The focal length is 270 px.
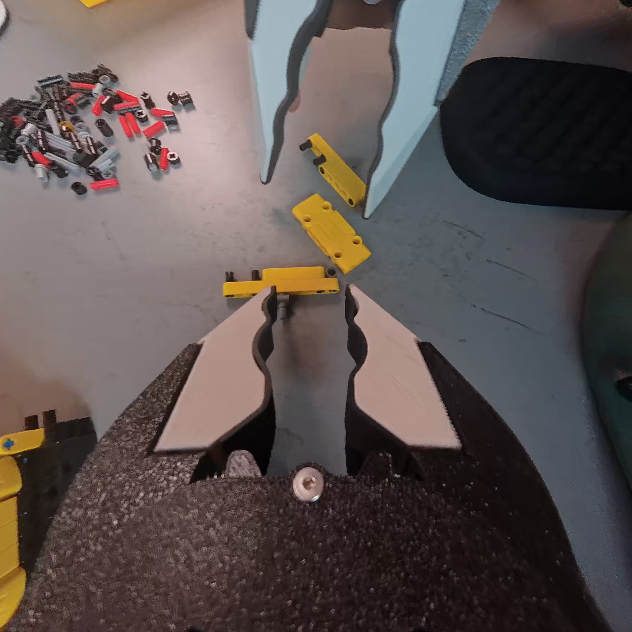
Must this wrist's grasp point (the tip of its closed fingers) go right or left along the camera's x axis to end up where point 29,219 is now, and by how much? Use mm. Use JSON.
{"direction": "left", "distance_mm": 183}

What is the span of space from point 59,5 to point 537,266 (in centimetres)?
42.7

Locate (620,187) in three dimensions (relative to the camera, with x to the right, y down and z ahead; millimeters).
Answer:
(219, -93, 191)

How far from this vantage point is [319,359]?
16.1 centimetres

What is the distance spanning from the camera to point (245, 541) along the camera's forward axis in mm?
45

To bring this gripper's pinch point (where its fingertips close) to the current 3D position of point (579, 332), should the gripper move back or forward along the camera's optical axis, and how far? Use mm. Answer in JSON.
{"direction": "forward", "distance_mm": 25}

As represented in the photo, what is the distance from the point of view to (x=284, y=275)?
16.4 centimetres

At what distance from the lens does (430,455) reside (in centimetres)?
6.1

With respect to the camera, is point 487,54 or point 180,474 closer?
point 180,474

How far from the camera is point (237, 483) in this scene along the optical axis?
52mm

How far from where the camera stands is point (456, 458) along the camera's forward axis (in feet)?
0.200

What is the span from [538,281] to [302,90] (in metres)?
0.231

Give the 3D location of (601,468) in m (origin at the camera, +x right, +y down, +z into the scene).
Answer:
(0.168, 0.090, 0.156)

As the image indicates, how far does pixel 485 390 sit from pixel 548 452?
0.157 ft

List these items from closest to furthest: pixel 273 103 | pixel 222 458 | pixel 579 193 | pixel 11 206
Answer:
pixel 222 458 < pixel 273 103 < pixel 11 206 < pixel 579 193

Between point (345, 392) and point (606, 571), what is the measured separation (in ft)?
0.548

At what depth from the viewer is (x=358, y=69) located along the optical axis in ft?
0.734

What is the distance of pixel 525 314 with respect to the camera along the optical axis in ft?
0.585

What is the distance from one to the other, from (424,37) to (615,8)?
1.169ft

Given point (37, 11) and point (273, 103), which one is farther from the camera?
point (37, 11)

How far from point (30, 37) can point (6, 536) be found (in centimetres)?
33.4

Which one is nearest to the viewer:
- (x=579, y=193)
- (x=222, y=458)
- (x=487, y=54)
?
(x=222, y=458)

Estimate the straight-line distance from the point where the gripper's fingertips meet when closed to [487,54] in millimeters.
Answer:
284

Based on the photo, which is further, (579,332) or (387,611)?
(579,332)

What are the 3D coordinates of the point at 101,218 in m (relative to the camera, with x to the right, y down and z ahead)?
(-0.140, -0.064, 0.173)

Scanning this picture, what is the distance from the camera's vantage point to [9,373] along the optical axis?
14.6 centimetres

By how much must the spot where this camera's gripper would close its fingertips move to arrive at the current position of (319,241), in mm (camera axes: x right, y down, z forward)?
(2, -34, 21)
